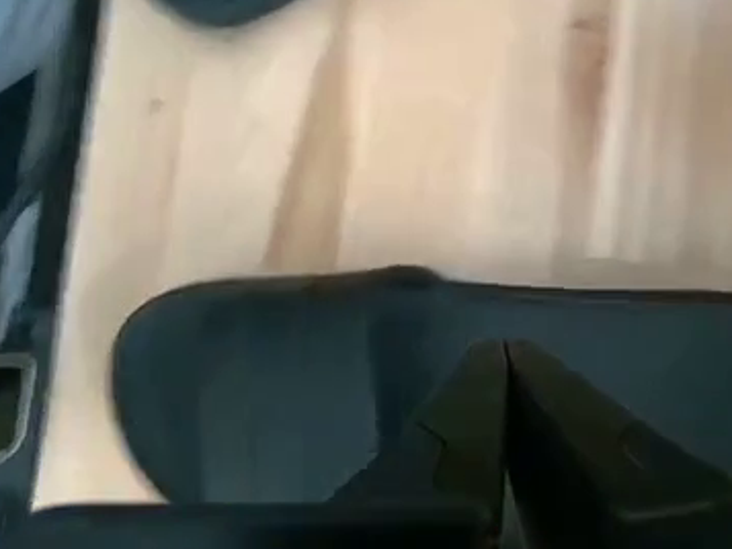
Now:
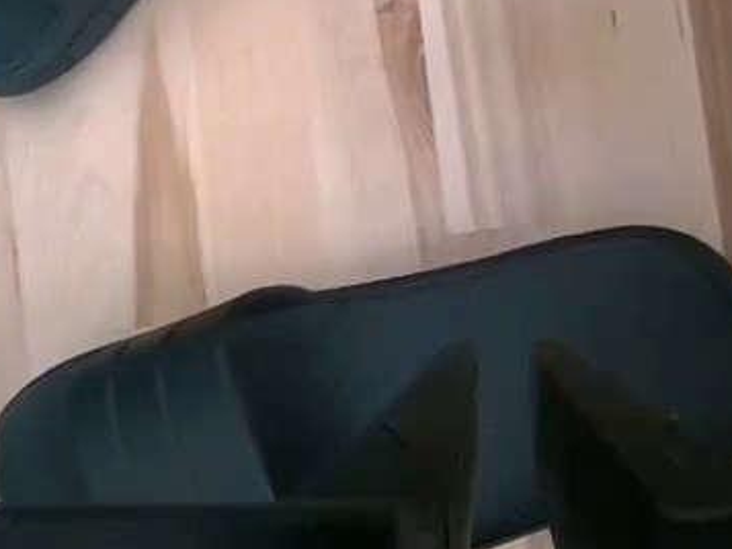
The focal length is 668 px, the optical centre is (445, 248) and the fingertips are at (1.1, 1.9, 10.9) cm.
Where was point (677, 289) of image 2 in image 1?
out of view
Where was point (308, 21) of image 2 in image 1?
[499, 22]
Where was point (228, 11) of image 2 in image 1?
out of view
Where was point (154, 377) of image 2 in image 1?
[291, 325]
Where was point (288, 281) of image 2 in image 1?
[427, 264]
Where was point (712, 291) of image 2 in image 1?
out of view
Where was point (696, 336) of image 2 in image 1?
out of view
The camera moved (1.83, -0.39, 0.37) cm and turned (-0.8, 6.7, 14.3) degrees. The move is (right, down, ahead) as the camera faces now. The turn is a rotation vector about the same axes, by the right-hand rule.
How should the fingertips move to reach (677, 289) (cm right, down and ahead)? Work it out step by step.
Match in image 1: out of view, so can't triangulate
Depth ≈ 17.7 cm
Right of the camera = (x - centre x) · depth / focal length = (677 - 445) · 17.7 / 668 = 6.1 cm
Down from the camera = (y - centre y) · depth / focal length = (289 - 248) · 17.7 / 668 = 1.1 cm
From the fingertips = (right, down, depth) - fingertips = (6.1, 1.1, 17.7) - (1.1, 1.9, 10.9) = (5.0, -0.8, 6.8) cm
If I closed now, would that point be between the fingertips? no
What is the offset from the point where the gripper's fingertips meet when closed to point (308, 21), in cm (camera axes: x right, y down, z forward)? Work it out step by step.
Match in image 1: (499, 22)
Lens distortion: small
Corrected for the turn = (499, 22) rotated by (0.8, -6.7, -14.3) degrees = (363, 14)
Parallax in x = 363 - 308 = 55 px
Pixels from centre = 363 - 445 = -82 px
Depth = (focal length · move right - pixels from centre · move ahead) / parallax = (668 · 1.83 - (-82) · 0.37) / 55 = (1222.44 - (-30.34)) / 55 = 1252.78 / 55 = 22.8 cm
Right of the camera = (x - centre x) · depth / focal length = (308 - 445) · 22.8 / 668 = -4.7 cm
Down from the camera = (y - centre y) · depth / focal length = (21 - 248) · 22.8 / 668 = -7.7 cm
From the fingertips = (right, down, depth) - fingertips = (-4.7, -7.7, 22.8) - (1.1, 1.9, 10.9) = (-5.8, -9.6, 11.9) cm
If I closed now, would that point be between the fingertips? no
